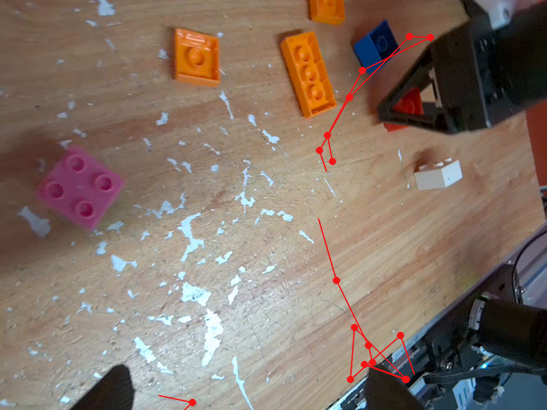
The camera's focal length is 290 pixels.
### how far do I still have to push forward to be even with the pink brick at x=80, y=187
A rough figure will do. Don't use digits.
Eight centimetres

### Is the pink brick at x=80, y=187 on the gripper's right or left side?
Left

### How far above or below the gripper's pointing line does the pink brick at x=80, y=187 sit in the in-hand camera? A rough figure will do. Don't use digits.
Up: three centimetres

